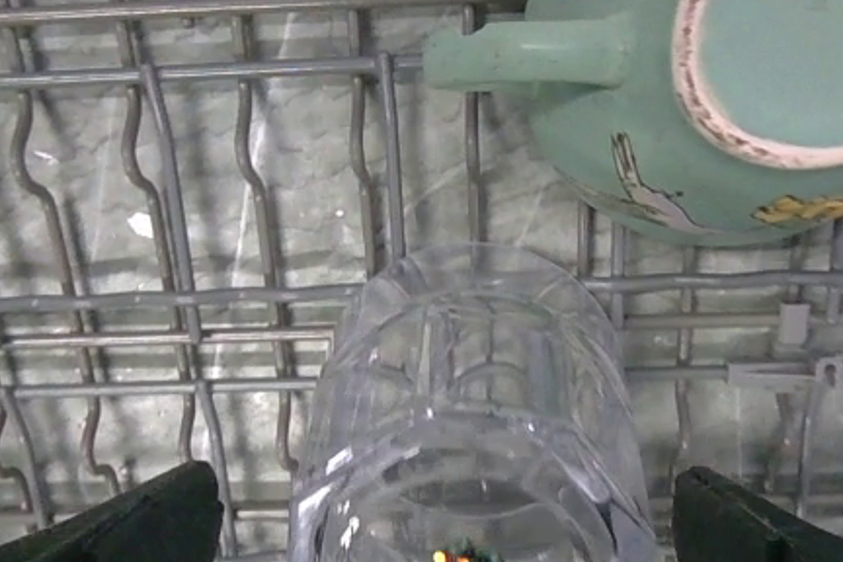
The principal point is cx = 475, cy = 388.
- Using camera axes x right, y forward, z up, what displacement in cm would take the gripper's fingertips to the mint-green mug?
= [4.7, -1.9, 6.9]
